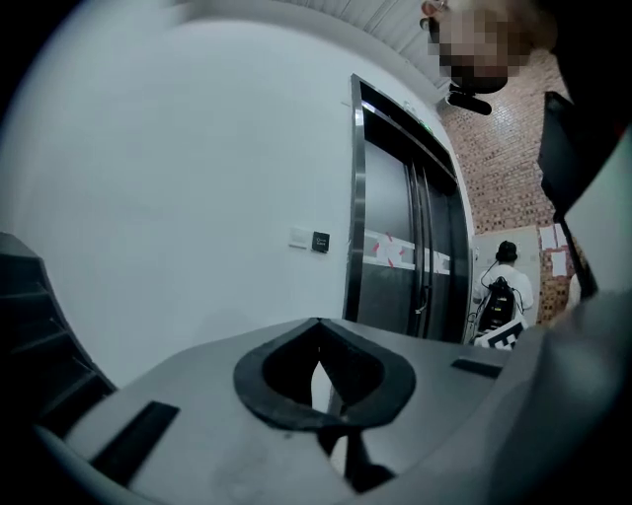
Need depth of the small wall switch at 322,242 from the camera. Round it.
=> 70 cm.
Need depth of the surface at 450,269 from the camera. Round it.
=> 156 cm.
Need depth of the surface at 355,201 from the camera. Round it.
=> 77 cm.
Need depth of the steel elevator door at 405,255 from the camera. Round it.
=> 119 cm.
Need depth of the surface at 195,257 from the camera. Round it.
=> 49 cm.
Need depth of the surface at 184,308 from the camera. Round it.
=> 45 cm.
